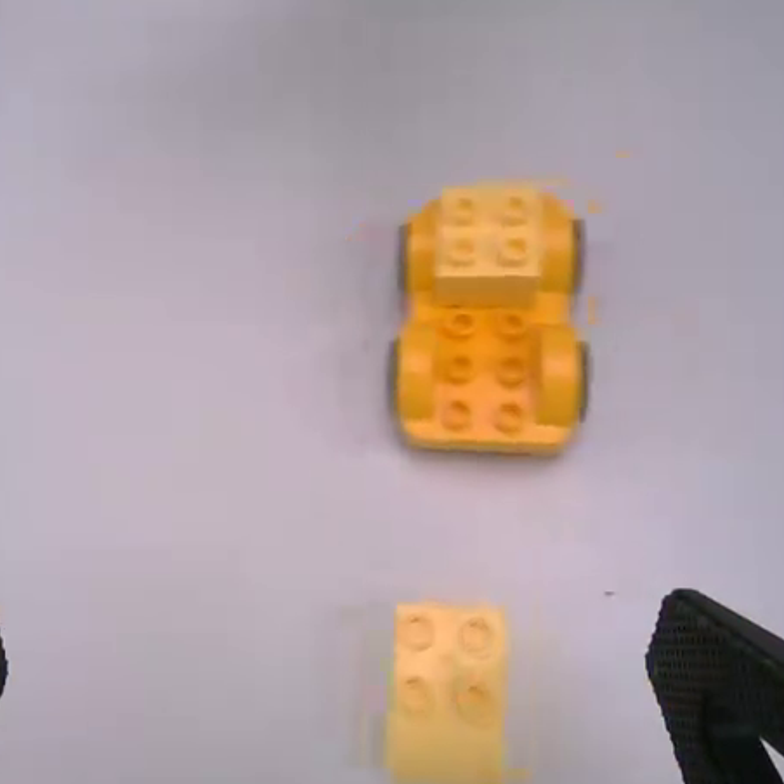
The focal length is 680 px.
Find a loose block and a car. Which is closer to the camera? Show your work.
Loose block: pixel (446, 694), depth ~ 18.1 cm
Car: pixel (490, 335), depth ~ 22.3 cm
Comparison: 18.1 < 22.3
Closer to the camera: loose block
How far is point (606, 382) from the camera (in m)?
0.23
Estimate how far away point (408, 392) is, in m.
0.21
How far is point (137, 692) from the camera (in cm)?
21.7
